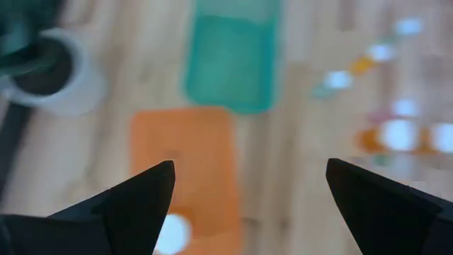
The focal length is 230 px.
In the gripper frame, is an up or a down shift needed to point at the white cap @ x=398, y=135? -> The gripper should go down.
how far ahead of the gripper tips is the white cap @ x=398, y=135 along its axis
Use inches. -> Around 8.0 in forward.
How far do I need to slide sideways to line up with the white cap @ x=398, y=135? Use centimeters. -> About 22.9 cm right, I think.
